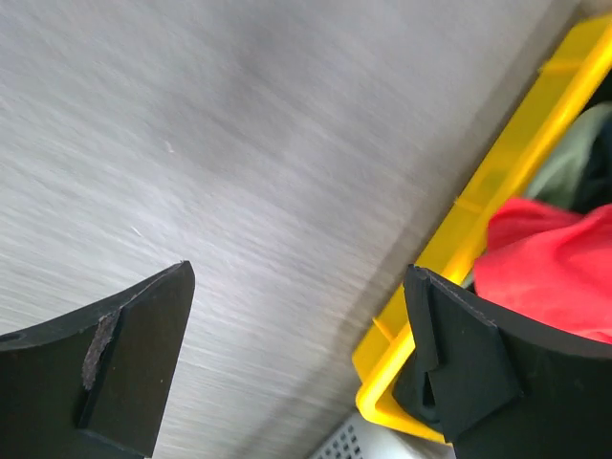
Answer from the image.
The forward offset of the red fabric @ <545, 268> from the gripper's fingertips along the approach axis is 4.3cm.
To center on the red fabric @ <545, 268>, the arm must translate right.
